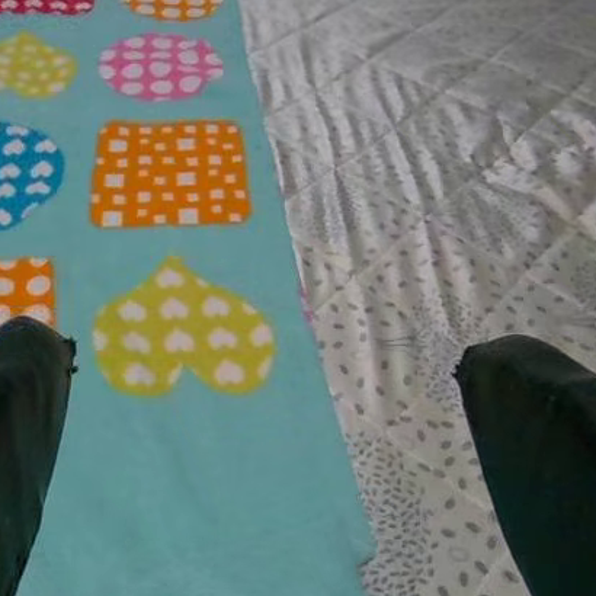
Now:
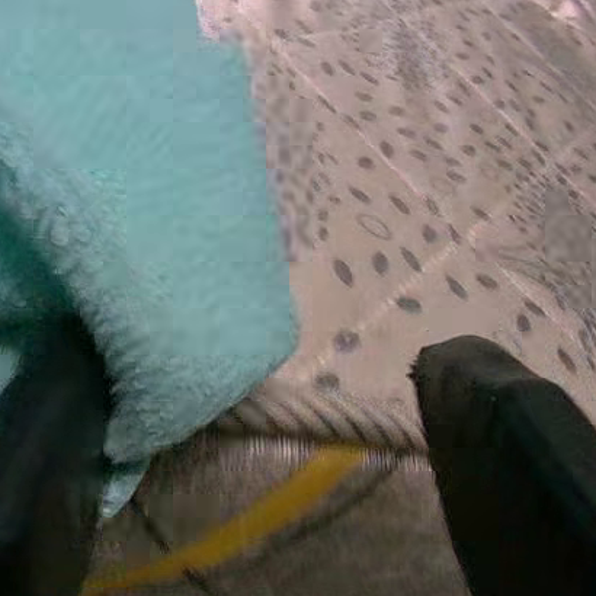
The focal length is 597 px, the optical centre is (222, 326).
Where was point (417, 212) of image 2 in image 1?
[486, 527]
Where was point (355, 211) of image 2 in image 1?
[446, 548]
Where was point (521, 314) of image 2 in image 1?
hidden
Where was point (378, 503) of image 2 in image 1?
out of view
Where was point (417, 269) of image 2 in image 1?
[486, 572]
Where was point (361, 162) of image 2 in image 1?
[447, 504]
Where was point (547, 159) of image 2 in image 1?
hidden
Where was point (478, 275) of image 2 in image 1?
hidden
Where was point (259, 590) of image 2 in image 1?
out of view
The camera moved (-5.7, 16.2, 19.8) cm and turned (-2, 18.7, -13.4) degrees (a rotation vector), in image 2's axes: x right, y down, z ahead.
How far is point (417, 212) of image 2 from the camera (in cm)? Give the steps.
Same point in image 1: (486, 527)
Lens distortion: small
Without the rotation = (486, 527) rotated by (2, -18.7, 13.4) degrees = (230, 520)
Parallax in y = 520 − 212 = 308 px
Pixels from centre = 520 − 326 = 194 px
Depth = (focal length × move down − pixels from centre × move ahead) ÷ parallax = (597 × 16.2 − 194 × 19.8) ÷ 308 = (9671.4 − 3841.2) ÷ 308 = 5830.2 ÷ 308 = 18.9 cm
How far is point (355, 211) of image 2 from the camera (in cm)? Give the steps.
Same point in image 1: (446, 548)
Lens distortion: small
Without the rotation = (446, 548) rotated by (2, -18.7, 13.4) degrees = (191, 535)
Parallax in y = 535 − 211 = 324 px
Pixels from centre = 535 − 326 = 209 px
Depth = (focal length × move down − pixels from centre × move ahead) ÷ parallax = (597 × 16.2 − 209 × 19.8) ÷ 324 = (9671.4 − 4138.2) ÷ 324 = 5533.2 ÷ 324 = 17.1 cm
